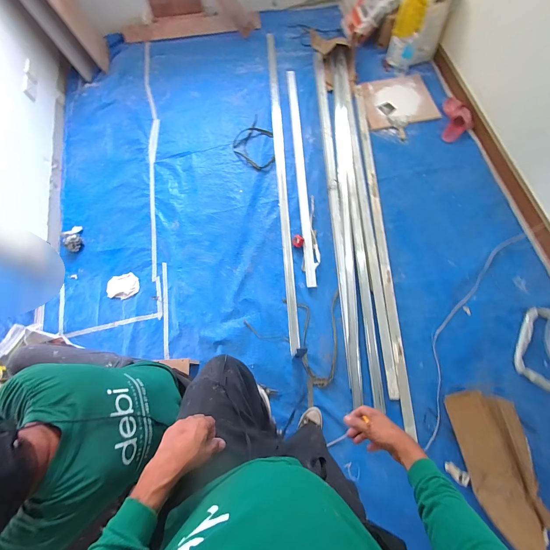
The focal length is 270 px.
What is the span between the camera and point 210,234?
5.169 ft

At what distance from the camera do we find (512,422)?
3.757 feet

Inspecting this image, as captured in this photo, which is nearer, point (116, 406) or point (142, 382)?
point (116, 406)

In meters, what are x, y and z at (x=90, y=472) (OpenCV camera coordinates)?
(-0.405, 0.435, 0.599)

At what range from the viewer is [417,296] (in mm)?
1474

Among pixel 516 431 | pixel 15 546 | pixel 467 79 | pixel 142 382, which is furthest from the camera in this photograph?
pixel 467 79

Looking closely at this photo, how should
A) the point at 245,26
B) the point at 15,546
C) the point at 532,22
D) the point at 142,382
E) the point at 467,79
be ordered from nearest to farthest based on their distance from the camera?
the point at 15,546 < the point at 142,382 < the point at 532,22 < the point at 467,79 < the point at 245,26

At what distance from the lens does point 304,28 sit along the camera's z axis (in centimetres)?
205.7

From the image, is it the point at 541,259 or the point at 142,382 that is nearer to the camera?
the point at 142,382

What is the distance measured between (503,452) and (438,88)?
2.202 metres

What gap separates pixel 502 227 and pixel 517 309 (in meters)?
0.466

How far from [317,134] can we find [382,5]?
3.261 ft

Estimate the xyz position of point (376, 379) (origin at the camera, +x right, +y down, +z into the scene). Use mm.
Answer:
(493, 505, 1324)

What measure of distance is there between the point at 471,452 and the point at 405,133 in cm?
182.1

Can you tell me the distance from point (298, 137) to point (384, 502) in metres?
1.990

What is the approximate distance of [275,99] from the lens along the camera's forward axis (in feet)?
6.104

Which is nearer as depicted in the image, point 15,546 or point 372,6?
point 15,546

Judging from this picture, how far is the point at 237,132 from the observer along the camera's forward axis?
5.914ft

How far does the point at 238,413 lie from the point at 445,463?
1.131 metres

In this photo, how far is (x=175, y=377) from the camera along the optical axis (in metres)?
1.126

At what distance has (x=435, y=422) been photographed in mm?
1261

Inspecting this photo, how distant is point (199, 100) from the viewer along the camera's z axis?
1866mm

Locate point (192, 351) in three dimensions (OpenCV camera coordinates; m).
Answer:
(-0.418, 0.385, 1.373)
